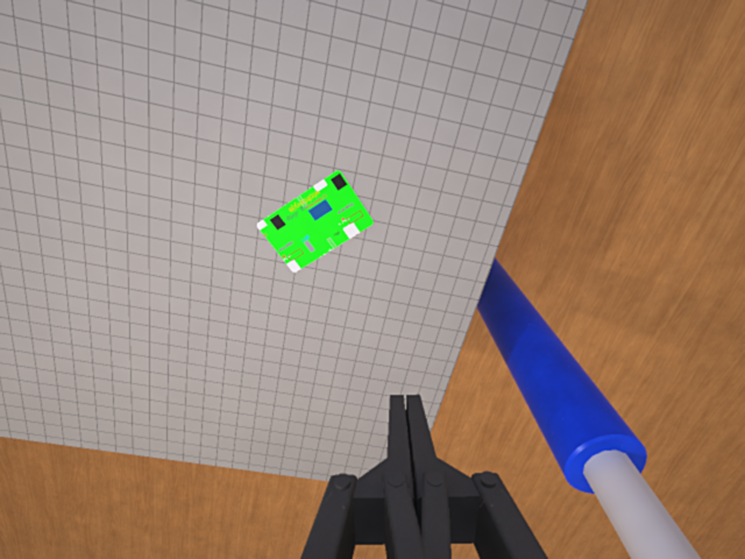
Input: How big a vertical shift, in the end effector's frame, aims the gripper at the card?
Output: 13 millimeters up
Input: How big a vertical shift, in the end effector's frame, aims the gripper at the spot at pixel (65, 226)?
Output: 10 millimeters up
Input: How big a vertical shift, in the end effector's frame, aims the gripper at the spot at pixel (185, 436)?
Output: 227 millimeters down
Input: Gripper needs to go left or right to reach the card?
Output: left
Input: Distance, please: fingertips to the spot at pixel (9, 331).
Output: 425 millimeters
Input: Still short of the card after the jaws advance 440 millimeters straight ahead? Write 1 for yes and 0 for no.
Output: 0
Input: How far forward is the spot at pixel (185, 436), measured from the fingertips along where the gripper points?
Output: 218 millimeters
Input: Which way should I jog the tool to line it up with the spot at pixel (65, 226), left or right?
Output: left
